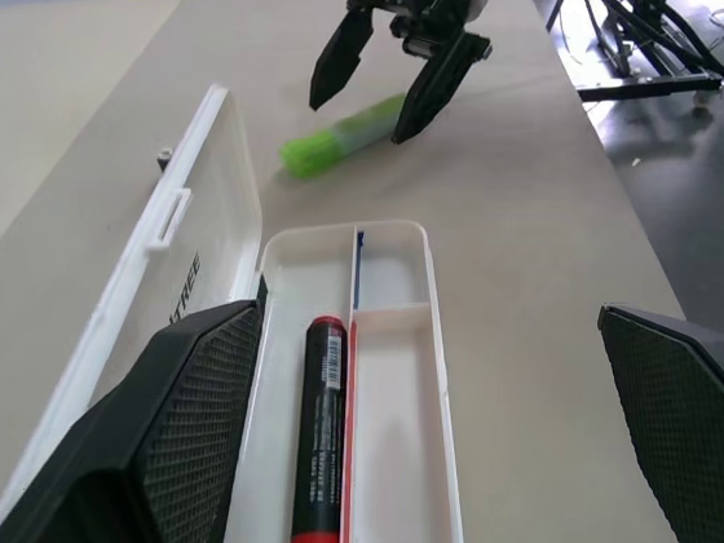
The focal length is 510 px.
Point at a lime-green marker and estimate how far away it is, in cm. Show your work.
Pixel: (307, 157)
Opposite edges: (340, 120), (353, 151)
Span in the image = √((353 - 340)² + (151 - 120)²) = 34 px
Physical span ≈ 2.2 cm
Distance = focal length · physical span / span in the image = 510 · 2.2 / 34 = 33.0 cm
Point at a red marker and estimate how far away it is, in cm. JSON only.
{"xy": [314, 535], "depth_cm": 16.7}
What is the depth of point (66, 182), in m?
0.355
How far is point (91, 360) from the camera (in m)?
0.113
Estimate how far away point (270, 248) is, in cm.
26.6
